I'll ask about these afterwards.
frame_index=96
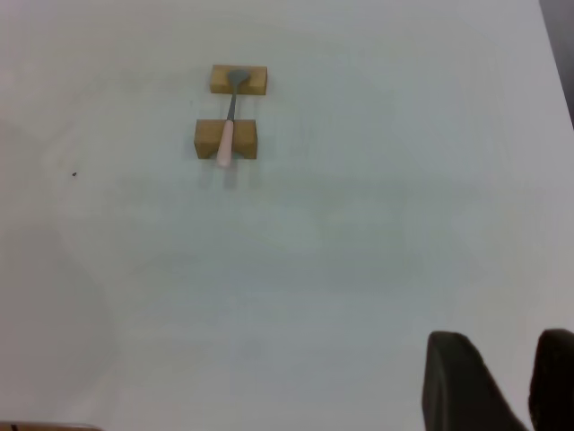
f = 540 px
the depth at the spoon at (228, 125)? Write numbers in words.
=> Five hundred fifty-nine millimetres
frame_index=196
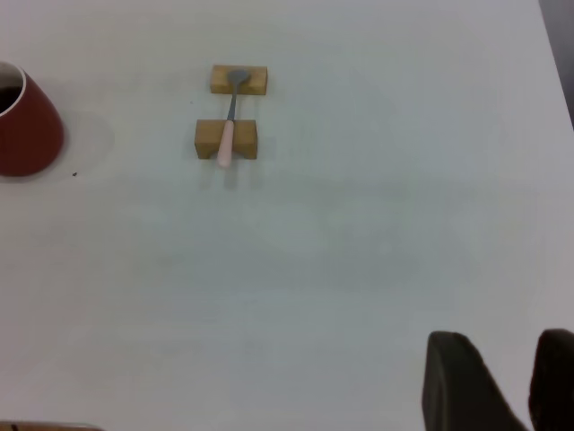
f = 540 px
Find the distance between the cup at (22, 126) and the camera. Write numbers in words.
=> Five hundred eighteen millimetres
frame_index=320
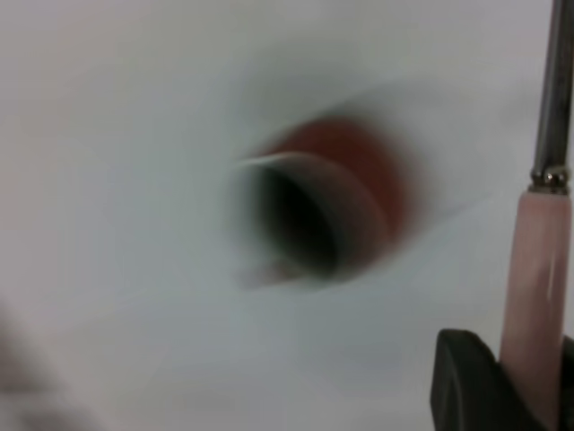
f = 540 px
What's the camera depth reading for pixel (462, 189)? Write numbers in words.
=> Three hundred twenty-eight millimetres
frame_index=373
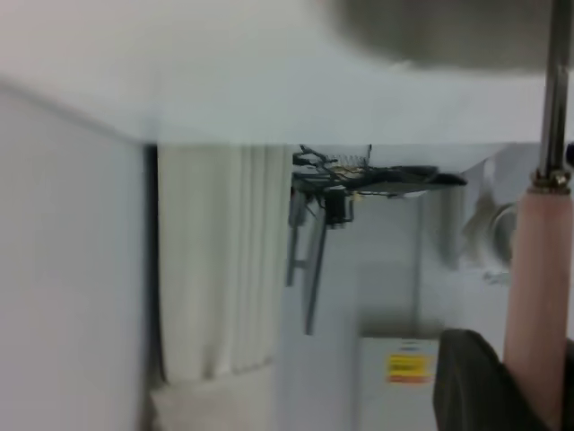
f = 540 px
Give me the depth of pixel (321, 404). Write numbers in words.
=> Two thousand six hundred ninety-two millimetres
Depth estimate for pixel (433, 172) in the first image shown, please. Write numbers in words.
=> Five hundred seventy-one millimetres
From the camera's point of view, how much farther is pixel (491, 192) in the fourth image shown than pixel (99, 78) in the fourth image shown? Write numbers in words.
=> Two thousand two hundred ninety-two millimetres
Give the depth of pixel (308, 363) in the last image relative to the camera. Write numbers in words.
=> Two thousand seven hundred millimetres
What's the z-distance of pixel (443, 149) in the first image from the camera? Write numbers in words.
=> Five hundred eighty-seven millimetres
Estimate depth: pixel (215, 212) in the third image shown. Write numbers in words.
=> Four hundred thirty-six millimetres
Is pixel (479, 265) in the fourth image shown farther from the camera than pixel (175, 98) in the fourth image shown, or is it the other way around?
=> Pixel (479, 265) in the fourth image shown
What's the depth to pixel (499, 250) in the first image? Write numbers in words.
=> Five hundred twenty-eight millimetres
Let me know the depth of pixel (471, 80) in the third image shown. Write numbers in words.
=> Three hundred four millimetres
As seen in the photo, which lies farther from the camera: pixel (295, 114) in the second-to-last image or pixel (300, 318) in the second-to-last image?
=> Pixel (300, 318) in the second-to-last image
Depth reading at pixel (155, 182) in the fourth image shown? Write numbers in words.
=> Seven hundred forty-seven millimetres
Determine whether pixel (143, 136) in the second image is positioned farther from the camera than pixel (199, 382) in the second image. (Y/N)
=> Y
